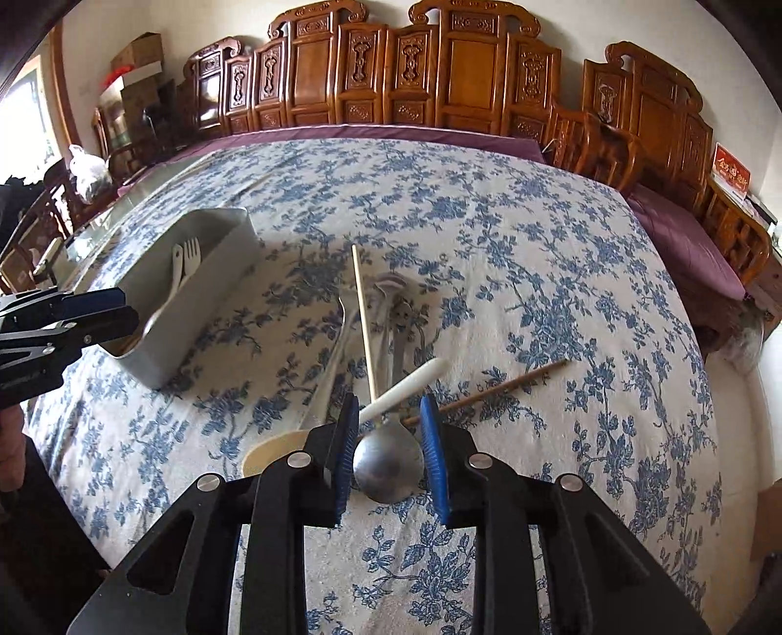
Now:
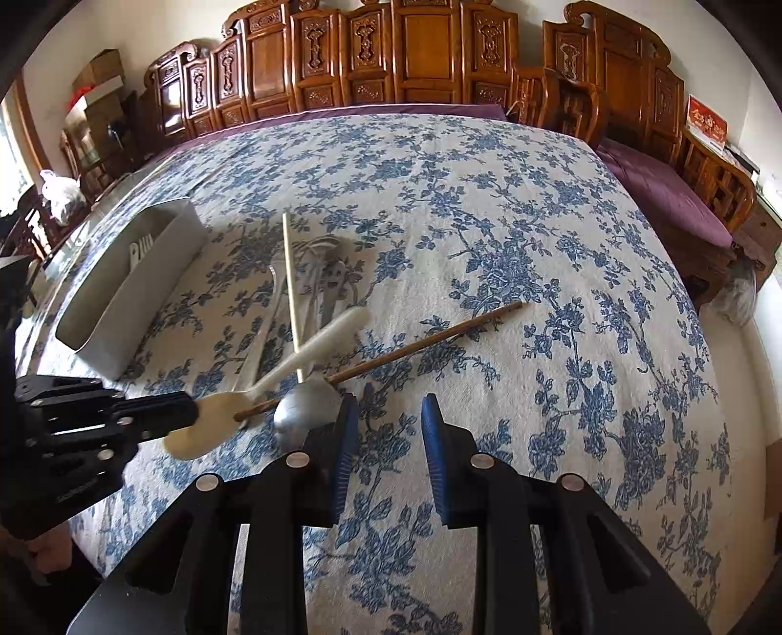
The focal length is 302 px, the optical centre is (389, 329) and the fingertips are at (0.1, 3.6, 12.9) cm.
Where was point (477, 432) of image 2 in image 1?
[526, 472]
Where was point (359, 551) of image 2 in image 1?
[422, 572]
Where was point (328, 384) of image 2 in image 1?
[403, 427]
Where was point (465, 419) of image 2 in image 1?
[517, 461]
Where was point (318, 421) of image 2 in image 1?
[395, 462]
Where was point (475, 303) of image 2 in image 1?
[528, 357]
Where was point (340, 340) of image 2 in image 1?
[422, 388]
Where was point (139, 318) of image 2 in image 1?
[187, 329]
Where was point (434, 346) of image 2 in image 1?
[494, 395]
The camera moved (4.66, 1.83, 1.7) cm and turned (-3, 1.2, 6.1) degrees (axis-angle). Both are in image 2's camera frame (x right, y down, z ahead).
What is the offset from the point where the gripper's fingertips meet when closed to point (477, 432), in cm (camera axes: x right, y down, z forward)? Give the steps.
Same point in image 1: (526, 472)
Lens distortion: too large to triangulate
Depth ≈ 15.9 cm
Right of the camera ≈ 5.0 cm
Down from the camera ≈ 5.8 cm
From the fingertips = (right, down, depth) − fingertips = (5.0, 5.8, 15.9) − (0.1, 3.6, 12.9) = (4.9, 2.2, 3.0) cm
Would closing now pinch that exact spot? no
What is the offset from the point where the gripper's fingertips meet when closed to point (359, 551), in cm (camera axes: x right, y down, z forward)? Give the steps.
Same point in image 1: (422, 572)
Lens distortion: too large to triangulate
Depth ≈ 12.6 cm
Right of the camera ≈ -1.5 cm
Down from the camera ≈ 11.6 cm
From the fingertips = (right, down, depth) − fingertips = (-1.5, 11.6, 12.6) − (0.1, 3.6, 12.9) = (-1.6, 8.0, -0.3) cm
Would closing now pinch that exact spot? no
